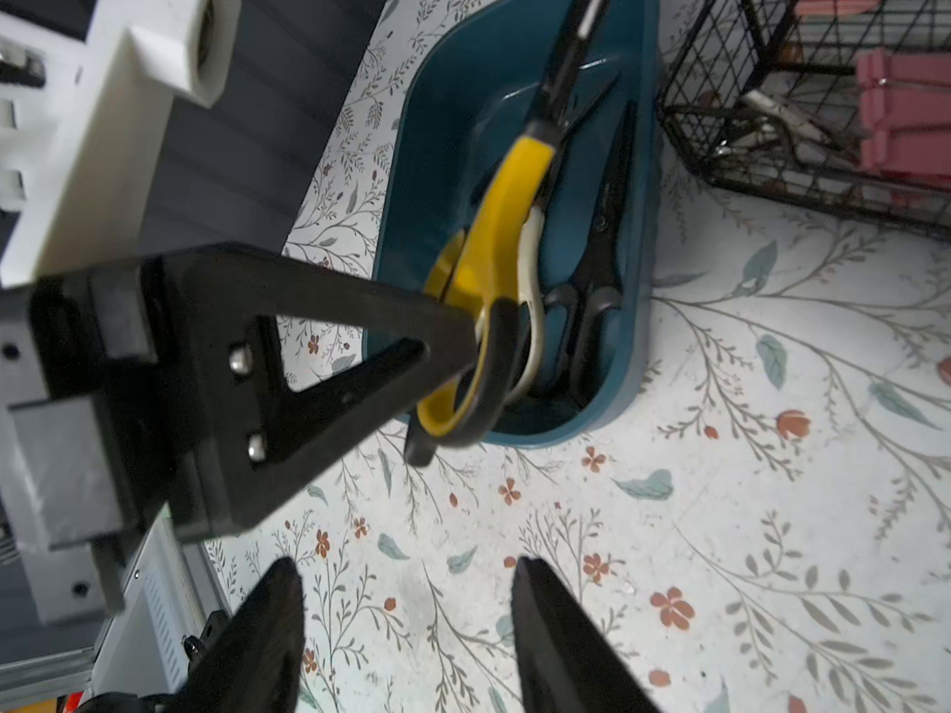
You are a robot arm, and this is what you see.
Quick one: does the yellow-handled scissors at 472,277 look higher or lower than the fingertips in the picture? higher
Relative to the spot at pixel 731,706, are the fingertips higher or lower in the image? higher
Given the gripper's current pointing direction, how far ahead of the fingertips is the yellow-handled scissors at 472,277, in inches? 2.2 in
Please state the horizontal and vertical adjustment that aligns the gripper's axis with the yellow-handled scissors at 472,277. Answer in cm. 1.5 cm to the right, then 4.0 cm up
